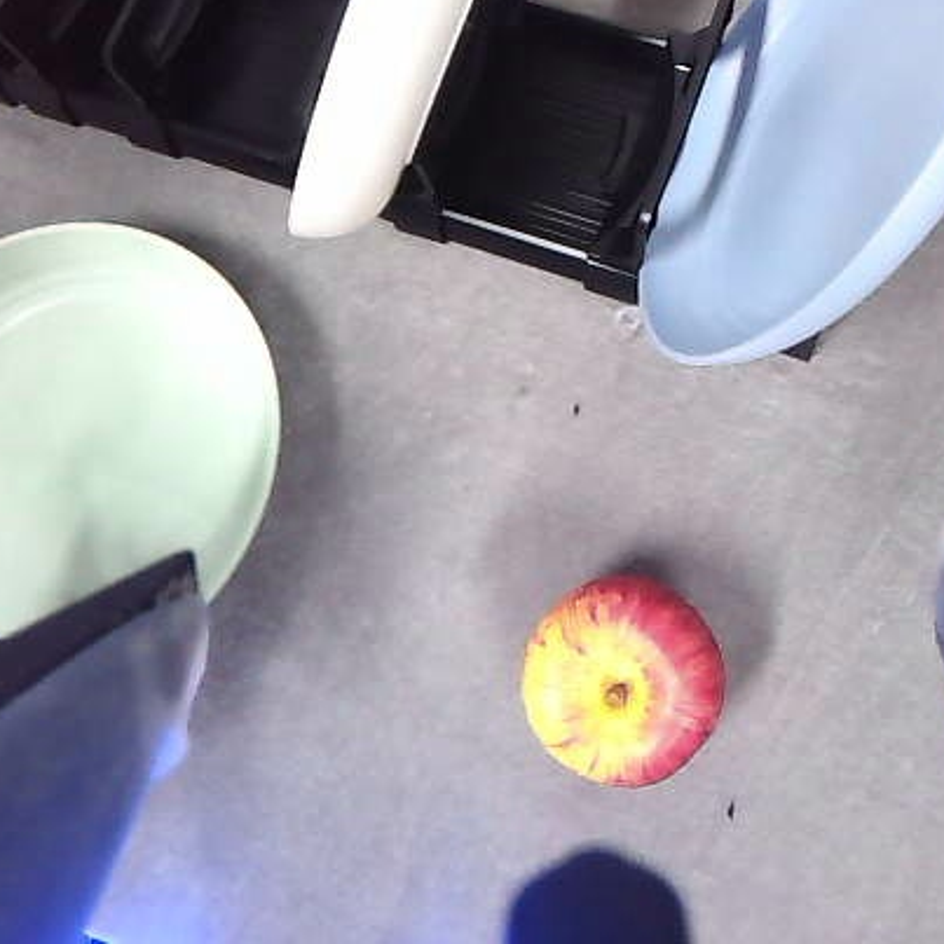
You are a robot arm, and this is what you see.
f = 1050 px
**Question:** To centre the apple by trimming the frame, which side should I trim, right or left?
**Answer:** Left

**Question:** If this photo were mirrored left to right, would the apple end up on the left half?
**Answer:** Yes

